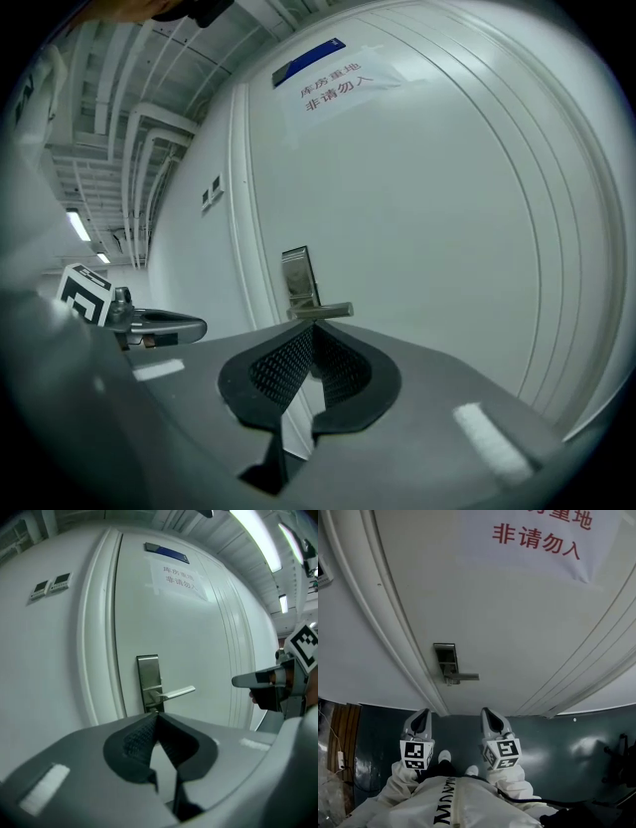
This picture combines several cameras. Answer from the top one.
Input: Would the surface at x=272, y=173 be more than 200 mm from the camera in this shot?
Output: yes
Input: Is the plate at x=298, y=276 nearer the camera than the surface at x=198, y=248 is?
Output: yes
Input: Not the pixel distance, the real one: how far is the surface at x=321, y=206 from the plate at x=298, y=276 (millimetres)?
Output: 152 mm
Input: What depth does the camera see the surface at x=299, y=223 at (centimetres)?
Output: 31.9 cm
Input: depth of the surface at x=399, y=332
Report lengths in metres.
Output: 0.225 m
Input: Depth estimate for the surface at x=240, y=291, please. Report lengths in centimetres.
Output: 43.8 cm
